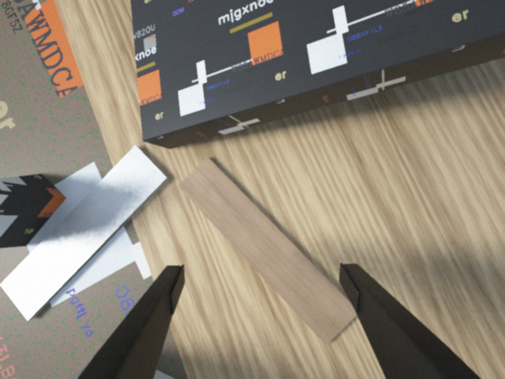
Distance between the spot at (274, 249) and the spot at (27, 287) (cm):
17.6
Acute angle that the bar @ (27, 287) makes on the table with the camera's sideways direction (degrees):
45
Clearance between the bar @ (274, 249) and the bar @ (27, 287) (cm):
1.0
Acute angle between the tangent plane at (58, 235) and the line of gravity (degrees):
90
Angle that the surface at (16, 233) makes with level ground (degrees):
90
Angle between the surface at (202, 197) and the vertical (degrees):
90
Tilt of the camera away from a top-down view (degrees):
10
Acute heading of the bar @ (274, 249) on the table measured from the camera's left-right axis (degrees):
46
